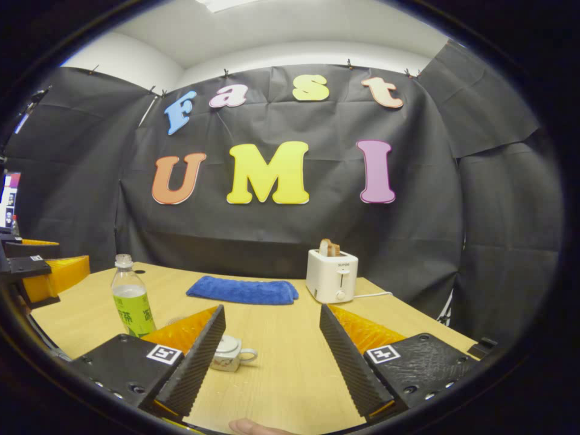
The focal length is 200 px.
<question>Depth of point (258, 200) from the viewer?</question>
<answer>83.9 centimetres</answer>
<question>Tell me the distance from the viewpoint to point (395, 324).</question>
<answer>37.3 centimetres</answer>
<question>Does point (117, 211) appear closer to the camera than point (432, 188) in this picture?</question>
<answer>Nope</answer>
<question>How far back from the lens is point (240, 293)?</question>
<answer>58.9 centimetres</answer>
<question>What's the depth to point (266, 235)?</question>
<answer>81.9 centimetres</answer>
